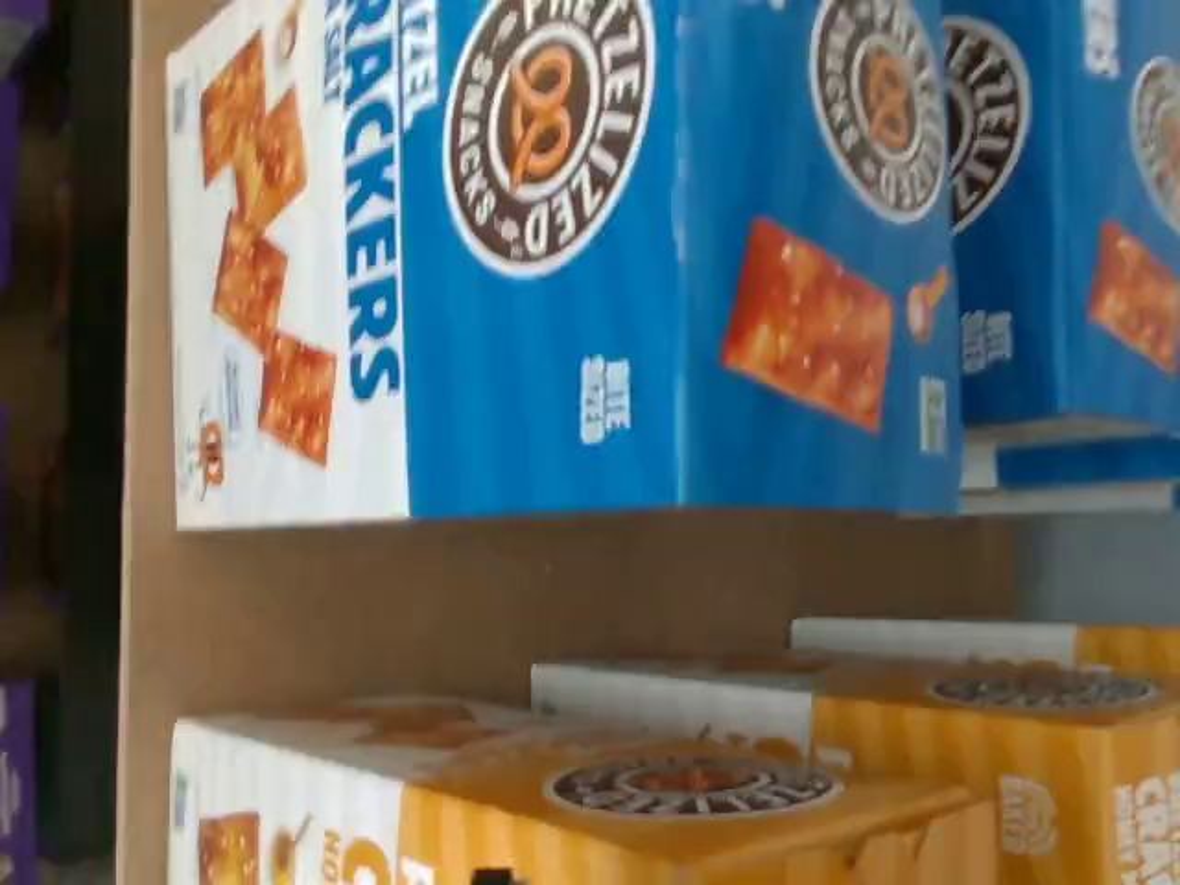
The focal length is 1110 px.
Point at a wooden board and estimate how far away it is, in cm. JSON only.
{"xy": [264, 616], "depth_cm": 33.6}
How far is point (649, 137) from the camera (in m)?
0.171
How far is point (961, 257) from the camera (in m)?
0.256
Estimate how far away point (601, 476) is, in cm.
17.5
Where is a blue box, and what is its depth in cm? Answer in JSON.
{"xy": [677, 281], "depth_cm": 16.4}
